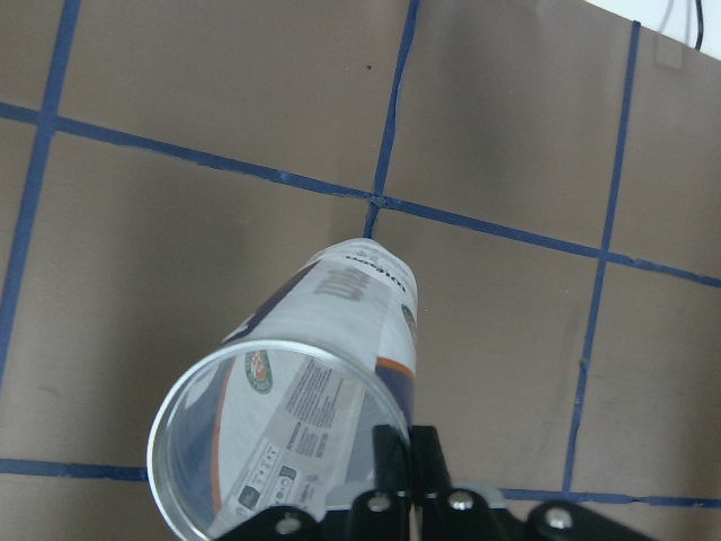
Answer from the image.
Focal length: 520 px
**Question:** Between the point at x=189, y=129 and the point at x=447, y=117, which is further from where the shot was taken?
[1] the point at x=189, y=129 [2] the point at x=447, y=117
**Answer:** [2] the point at x=447, y=117

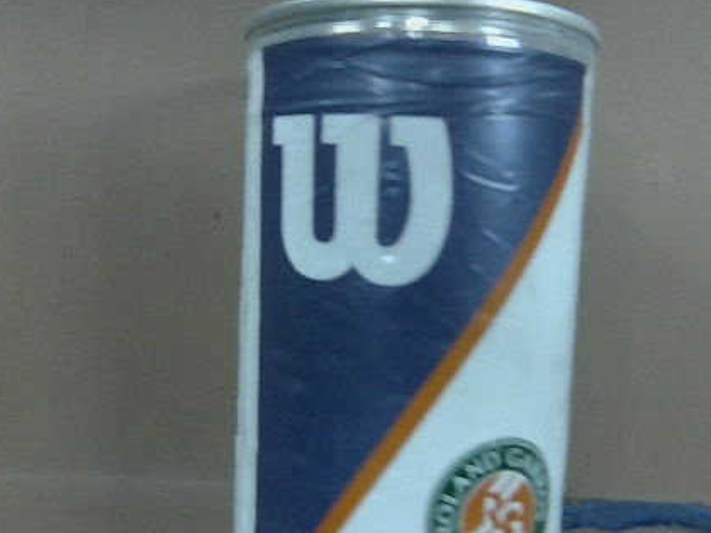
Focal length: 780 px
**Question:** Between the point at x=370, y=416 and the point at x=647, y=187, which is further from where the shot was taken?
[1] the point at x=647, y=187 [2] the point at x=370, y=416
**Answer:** [1] the point at x=647, y=187

